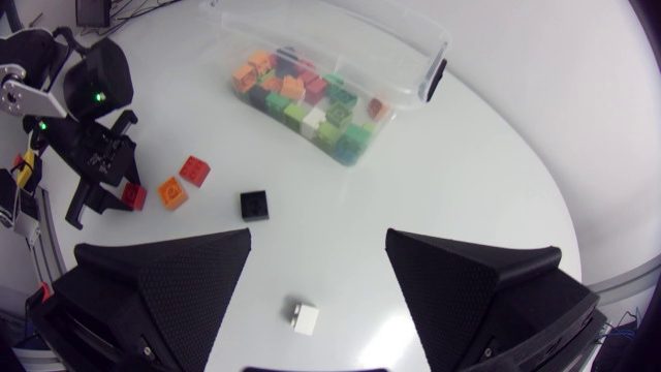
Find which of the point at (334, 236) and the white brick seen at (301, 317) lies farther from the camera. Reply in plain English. That's the point at (334, 236).
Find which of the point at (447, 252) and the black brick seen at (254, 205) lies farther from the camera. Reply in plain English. That's the black brick seen at (254, 205).
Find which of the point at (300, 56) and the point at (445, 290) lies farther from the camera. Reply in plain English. That's the point at (300, 56).
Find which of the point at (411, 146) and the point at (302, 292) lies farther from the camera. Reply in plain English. That's the point at (411, 146).
